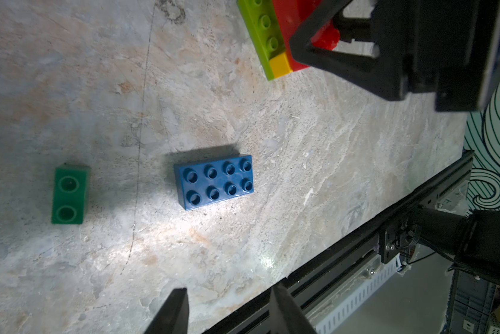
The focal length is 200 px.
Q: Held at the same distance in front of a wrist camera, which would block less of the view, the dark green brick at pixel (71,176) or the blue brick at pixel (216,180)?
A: the dark green brick
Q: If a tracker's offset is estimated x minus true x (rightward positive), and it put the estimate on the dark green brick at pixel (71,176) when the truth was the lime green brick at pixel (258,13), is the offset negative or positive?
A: negative
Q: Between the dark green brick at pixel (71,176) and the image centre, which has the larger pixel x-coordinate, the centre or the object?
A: the centre
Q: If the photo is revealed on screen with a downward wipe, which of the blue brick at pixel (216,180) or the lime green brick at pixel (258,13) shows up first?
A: the lime green brick
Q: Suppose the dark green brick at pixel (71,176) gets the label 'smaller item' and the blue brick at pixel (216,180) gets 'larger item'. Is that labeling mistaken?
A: no
